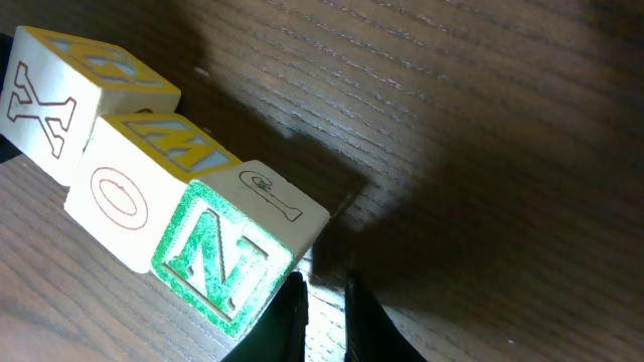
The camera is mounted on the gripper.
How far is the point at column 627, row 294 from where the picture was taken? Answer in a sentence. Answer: The range from the camera to the point at column 627, row 294 is 7.7 centimetres.
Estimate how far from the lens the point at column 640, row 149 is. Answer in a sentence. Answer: The estimated depth of the point at column 640, row 149 from the camera is 7.2 centimetres.
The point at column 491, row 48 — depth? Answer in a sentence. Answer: The camera's distance to the point at column 491, row 48 comes out to 7.6 centimetres.
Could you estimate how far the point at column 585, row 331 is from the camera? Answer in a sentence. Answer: The distance from the camera to the point at column 585, row 331 is 8.2 centimetres.
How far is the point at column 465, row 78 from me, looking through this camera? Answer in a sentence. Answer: In this image, the depth of the point at column 465, row 78 is roughly 7.9 centimetres.
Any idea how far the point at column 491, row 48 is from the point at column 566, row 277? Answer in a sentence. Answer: The direct distance between the point at column 491, row 48 and the point at column 566, row 277 works out to 5.9 centimetres.
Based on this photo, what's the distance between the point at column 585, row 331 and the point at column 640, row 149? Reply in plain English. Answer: Straight-line distance, the point at column 585, row 331 to the point at column 640, row 149: 4.6 centimetres.
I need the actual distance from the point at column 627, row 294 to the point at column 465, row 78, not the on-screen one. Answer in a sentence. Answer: The distance from the point at column 627, row 294 to the point at column 465, row 78 is 6.4 centimetres.
